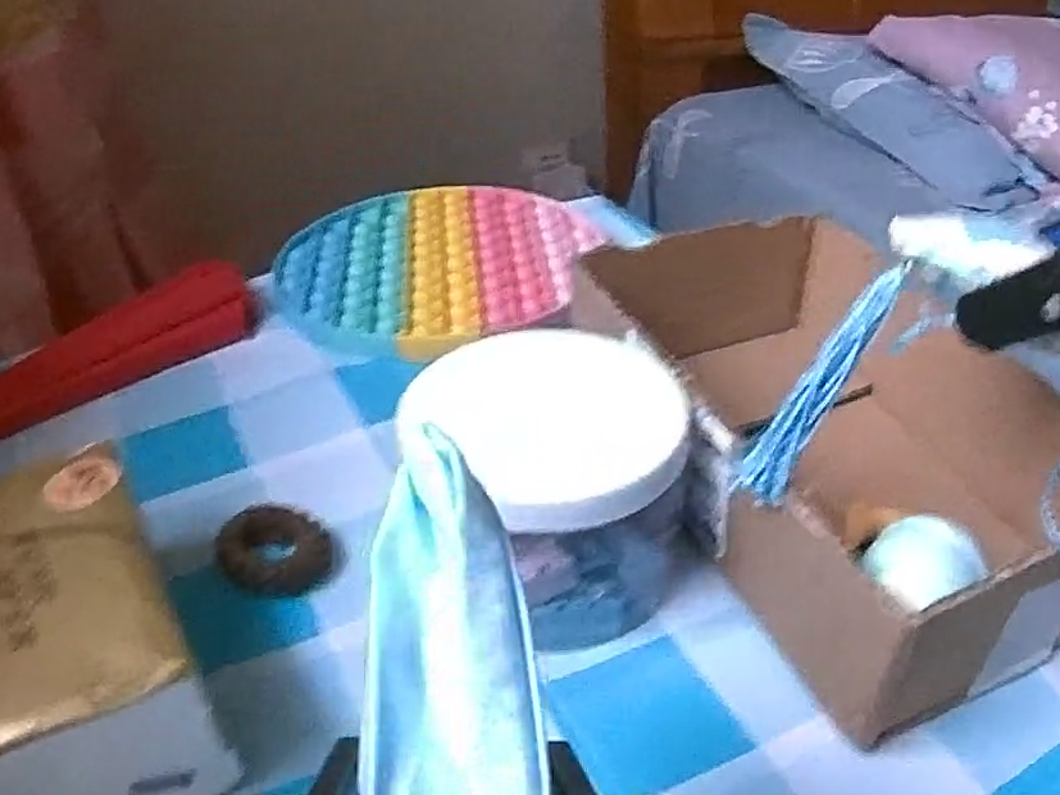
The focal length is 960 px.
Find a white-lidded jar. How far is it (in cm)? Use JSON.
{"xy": [569, 430], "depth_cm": 30.9}
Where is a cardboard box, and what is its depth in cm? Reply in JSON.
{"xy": [947, 430], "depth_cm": 37.2}
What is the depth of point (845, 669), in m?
0.276
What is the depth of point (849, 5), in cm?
111.4
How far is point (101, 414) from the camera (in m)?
0.469
